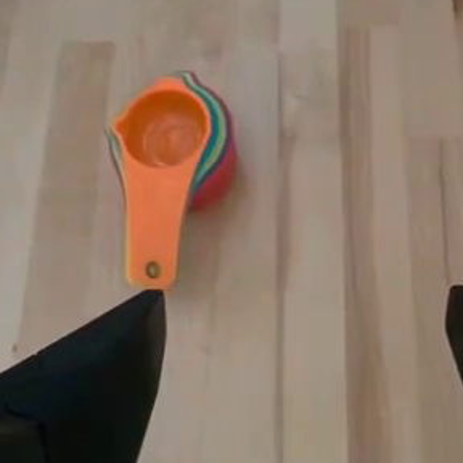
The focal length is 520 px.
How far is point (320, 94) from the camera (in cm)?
40.9
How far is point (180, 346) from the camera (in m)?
0.364
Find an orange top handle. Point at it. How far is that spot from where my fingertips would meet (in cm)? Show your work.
Where the fingertips would meet: pixel (309, 316), depth ≈ 11.0 cm
Orange top handle: pixel (163, 129), depth ≈ 35.1 cm
Ahead = object depth - fingertip depth = 35.1 - 11.0 = 24.1 cm
Right of the fingertips ≈ -7.6 cm
Down from the fingertips ≈ -8.4 cm
Distance = √(ahead² + right² + down²) = √(24.1² + (-7.6)² + (-8.4)²) = 26.6 cm
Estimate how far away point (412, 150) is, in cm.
38.9
